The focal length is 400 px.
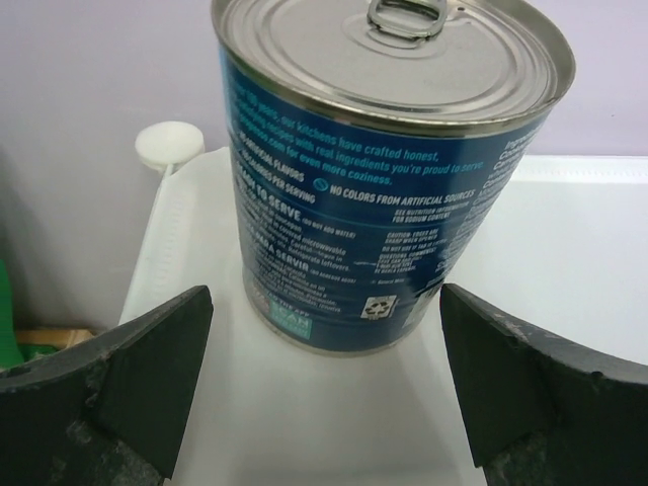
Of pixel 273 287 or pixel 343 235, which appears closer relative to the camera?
pixel 343 235

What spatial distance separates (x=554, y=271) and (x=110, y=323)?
43.9 cm

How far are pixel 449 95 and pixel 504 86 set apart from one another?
0.58 inches

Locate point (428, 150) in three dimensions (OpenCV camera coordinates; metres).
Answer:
(0.019, -0.018, 0.076)

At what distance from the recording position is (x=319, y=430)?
5.33 inches

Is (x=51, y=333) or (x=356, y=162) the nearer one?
(x=356, y=162)

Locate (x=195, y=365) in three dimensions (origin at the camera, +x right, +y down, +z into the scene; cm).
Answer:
(-4.4, 4.1, 13.0)

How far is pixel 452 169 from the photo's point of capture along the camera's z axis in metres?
0.081

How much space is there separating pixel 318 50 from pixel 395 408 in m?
0.121

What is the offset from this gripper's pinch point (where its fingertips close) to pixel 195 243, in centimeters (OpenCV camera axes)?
(-5.7, -1.9, 2.7)

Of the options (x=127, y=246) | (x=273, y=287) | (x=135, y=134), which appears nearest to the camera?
(x=273, y=287)

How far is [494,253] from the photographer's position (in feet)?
0.624

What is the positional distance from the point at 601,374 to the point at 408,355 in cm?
9.5

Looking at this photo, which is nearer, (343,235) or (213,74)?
(343,235)

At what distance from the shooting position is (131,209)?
30.9 cm

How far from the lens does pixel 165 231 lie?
17.7 centimetres

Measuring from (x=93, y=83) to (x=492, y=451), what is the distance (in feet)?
0.880

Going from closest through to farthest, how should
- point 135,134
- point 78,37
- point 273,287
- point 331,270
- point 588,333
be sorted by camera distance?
point 331,270 < point 273,287 < point 588,333 < point 78,37 < point 135,134

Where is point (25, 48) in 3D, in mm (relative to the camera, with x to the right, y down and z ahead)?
(-167, -107, 215)

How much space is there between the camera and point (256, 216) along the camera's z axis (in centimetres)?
11.0

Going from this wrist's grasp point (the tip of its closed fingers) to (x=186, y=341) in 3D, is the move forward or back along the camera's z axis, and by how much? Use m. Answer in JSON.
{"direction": "back", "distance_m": 0.026}

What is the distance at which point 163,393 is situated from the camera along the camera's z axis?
0.348ft

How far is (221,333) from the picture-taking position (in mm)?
152

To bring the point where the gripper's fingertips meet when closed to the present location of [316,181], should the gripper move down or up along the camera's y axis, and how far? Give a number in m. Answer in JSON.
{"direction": "up", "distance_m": 0.032}

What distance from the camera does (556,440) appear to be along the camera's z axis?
0.236 feet

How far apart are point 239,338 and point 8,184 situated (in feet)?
0.828

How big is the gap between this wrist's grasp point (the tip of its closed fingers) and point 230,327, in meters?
0.040
